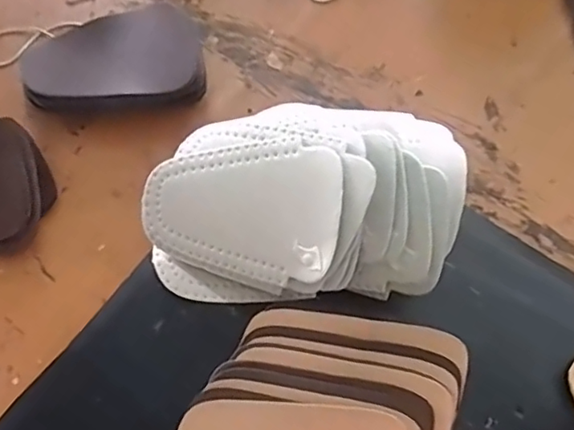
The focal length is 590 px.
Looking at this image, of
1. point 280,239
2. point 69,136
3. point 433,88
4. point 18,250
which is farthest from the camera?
point 433,88

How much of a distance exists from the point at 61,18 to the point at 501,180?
38.2 centimetres

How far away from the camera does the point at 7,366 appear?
14.74 inches

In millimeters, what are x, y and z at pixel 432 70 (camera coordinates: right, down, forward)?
(121, -121, 497)

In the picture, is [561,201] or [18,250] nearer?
[18,250]

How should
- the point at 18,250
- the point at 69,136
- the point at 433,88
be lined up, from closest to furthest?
the point at 18,250 → the point at 69,136 → the point at 433,88

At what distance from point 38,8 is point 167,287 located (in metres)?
0.283

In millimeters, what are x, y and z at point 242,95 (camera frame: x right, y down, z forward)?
(-36, -96, 468)

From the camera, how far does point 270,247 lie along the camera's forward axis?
1.182 ft

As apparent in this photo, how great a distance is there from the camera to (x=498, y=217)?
1.459 feet

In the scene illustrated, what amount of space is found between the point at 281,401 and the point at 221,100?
0.238m

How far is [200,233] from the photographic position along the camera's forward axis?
37.4cm

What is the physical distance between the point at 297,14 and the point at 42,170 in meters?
0.250

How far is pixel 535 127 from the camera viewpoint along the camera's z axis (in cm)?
48.0

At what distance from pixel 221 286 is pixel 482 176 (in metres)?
0.219

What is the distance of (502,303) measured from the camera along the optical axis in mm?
396

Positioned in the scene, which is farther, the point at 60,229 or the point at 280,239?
the point at 60,229

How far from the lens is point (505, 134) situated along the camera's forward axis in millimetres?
476

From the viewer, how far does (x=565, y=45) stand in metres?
0.515

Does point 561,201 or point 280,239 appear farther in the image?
point 561,201

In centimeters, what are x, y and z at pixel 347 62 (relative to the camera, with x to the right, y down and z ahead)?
(5.0, -12.8, 49.4)

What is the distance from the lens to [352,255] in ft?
1.159

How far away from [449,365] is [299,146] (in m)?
0.156
